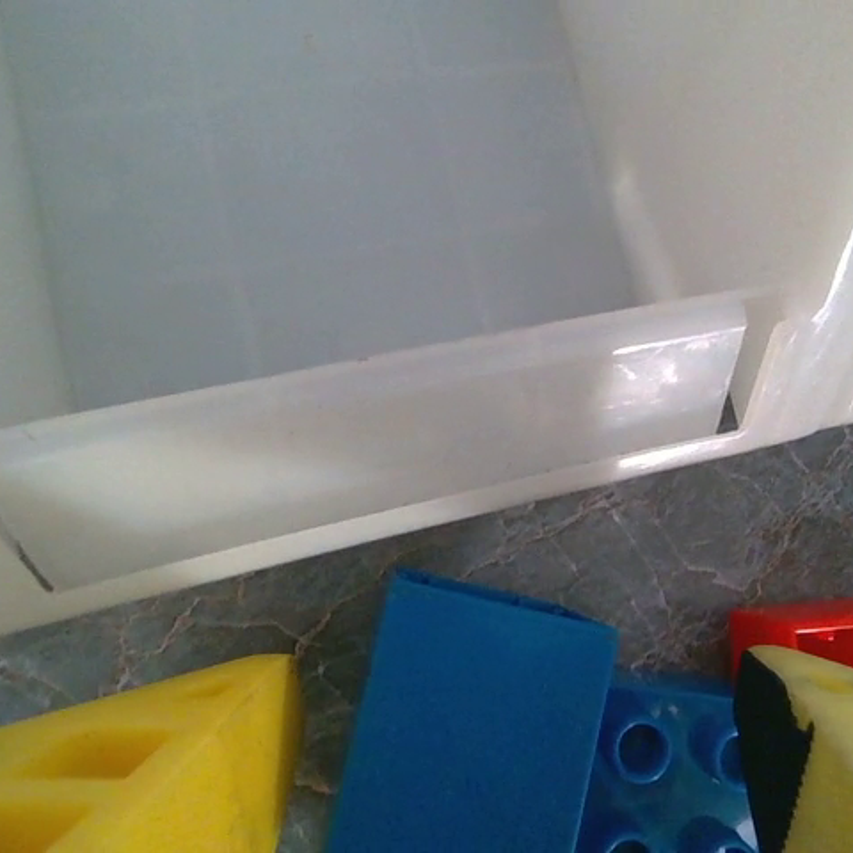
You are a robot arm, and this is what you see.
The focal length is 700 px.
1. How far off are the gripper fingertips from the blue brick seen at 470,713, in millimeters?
7 millimeters
